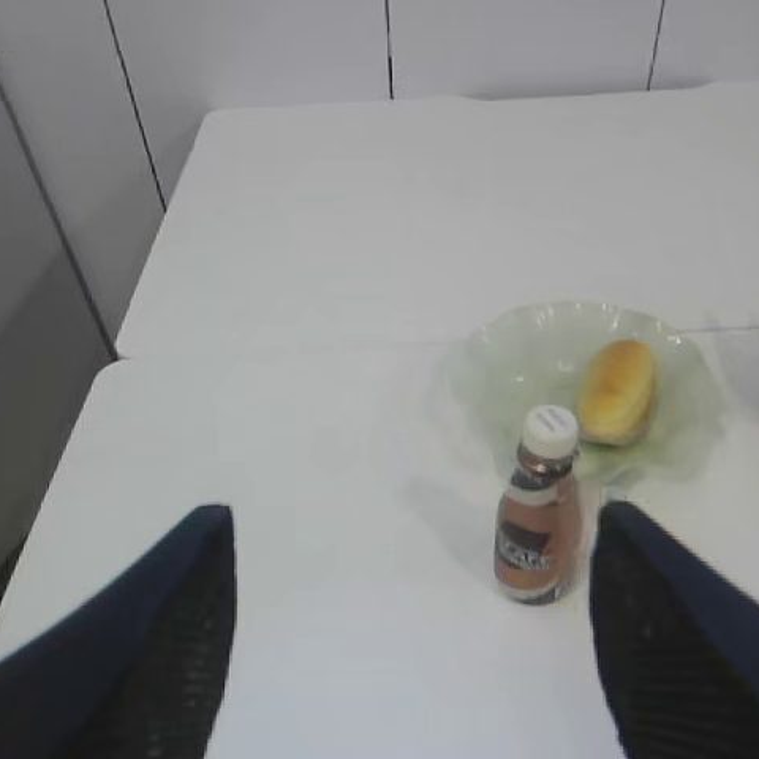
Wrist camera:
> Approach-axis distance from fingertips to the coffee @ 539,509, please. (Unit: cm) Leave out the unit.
32.4
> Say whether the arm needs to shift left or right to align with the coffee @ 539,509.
right
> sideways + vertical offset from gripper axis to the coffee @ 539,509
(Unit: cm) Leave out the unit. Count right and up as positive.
(8.5, -19.6)
